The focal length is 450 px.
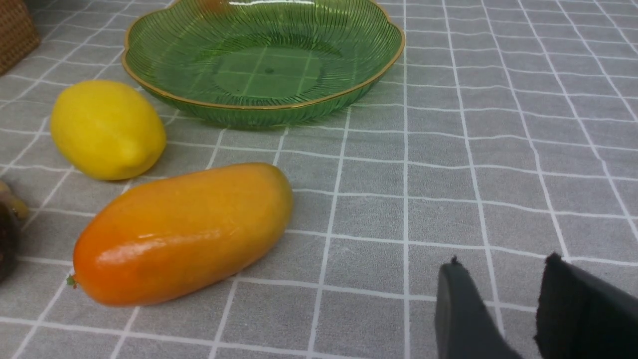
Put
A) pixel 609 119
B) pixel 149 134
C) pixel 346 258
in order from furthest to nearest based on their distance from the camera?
1. pixel 609 119
2. pixel 149 134
3. pixel 346 258

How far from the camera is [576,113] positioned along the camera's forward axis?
0.39 m

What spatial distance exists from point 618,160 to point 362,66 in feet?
0.74

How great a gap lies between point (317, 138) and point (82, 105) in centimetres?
16.3

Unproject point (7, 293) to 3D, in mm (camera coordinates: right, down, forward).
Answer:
(-179, 59, 252)

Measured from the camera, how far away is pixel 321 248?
27.7 cm

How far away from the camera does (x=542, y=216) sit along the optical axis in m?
0.30

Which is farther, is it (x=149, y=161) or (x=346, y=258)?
(x=149, y=161)

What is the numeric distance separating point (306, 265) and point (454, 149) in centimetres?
15.7

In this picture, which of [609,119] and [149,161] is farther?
[609,119]

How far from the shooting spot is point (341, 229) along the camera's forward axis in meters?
0.29

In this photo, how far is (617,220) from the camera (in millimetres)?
298

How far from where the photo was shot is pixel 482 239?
0.28m

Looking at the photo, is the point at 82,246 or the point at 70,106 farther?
the point at 70,106

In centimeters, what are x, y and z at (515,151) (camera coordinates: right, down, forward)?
(14.4, -2.8, 34.8)

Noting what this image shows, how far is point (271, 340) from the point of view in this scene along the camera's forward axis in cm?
23.3

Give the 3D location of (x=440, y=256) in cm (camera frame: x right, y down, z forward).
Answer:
(6.8, 4.2, 27.4)

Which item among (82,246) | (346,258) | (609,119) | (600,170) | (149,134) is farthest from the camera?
(609,119)

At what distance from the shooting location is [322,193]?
0.31 meters

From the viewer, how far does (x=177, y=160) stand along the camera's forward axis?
0.34 m

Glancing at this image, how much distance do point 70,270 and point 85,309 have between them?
3.2 cm

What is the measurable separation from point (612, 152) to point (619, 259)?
0.11m

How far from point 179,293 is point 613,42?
51.0 cm
